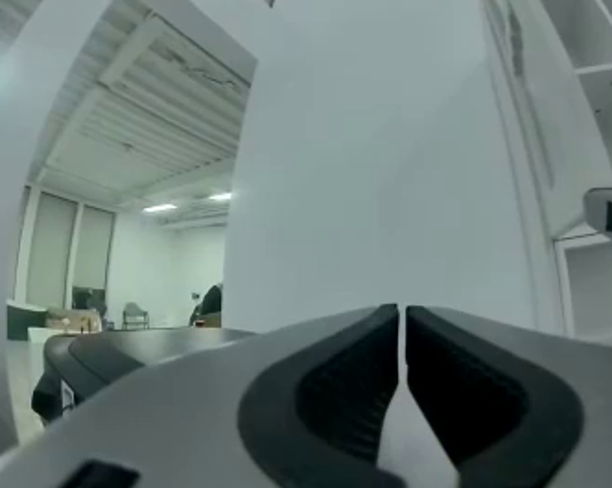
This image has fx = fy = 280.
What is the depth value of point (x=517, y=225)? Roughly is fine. ~57 centimetres
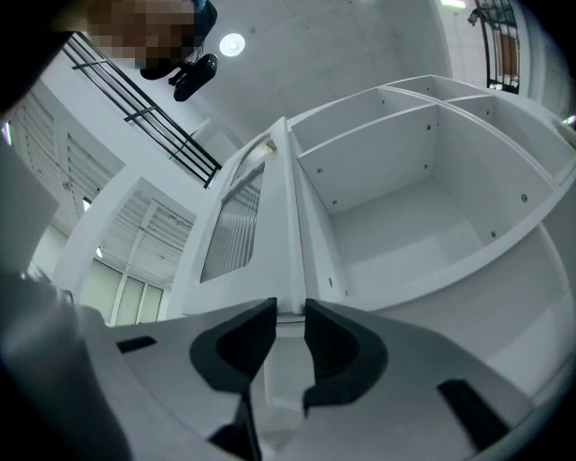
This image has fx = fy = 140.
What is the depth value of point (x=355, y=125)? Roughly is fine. ~48 centimetres
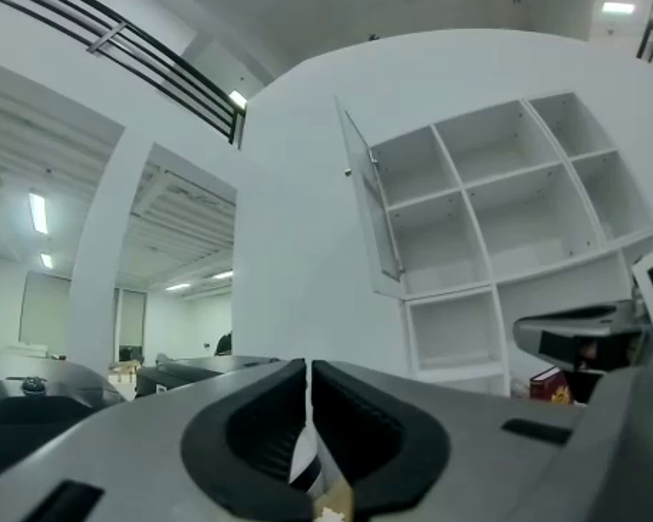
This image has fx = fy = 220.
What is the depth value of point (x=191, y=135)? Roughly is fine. ~135 centimetres
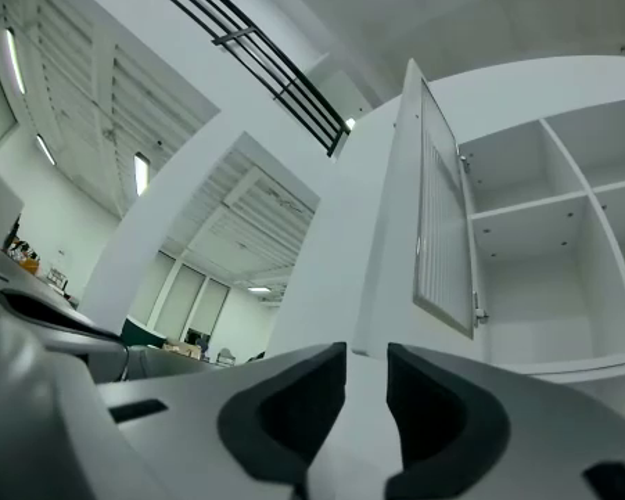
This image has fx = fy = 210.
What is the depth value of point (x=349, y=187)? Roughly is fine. ~148 centimetres
